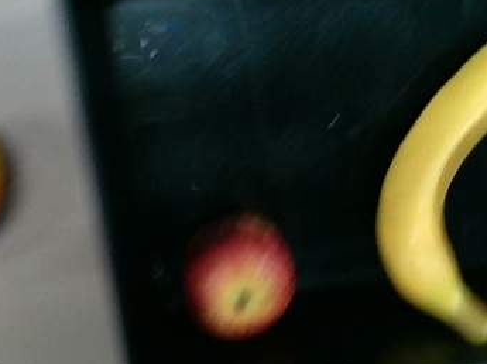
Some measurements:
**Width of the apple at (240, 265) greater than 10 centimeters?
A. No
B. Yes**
A

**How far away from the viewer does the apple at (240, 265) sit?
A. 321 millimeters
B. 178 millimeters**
A

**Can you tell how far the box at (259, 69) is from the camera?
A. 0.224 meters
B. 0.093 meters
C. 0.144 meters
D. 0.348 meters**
D

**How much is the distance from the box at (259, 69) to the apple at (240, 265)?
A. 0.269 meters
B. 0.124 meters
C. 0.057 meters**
B

